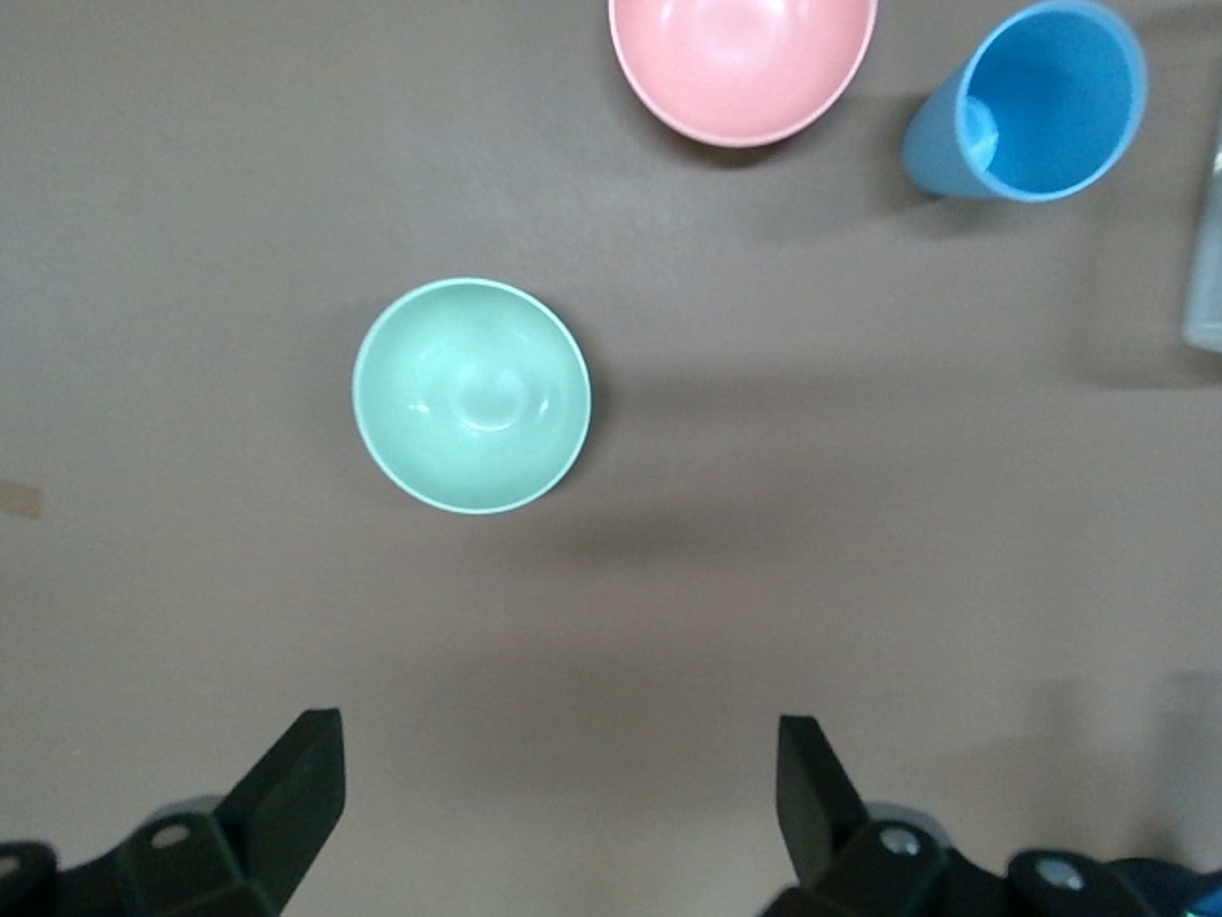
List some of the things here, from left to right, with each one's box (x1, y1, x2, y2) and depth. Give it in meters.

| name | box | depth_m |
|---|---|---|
| mint green bowl | [353, 279, 592, 514] | 0.461 |
| pink bowl | [609, 0, 878, 147] | 0.417 |
| blue cup | [903, 0, 1148, 203] | 0.376 |

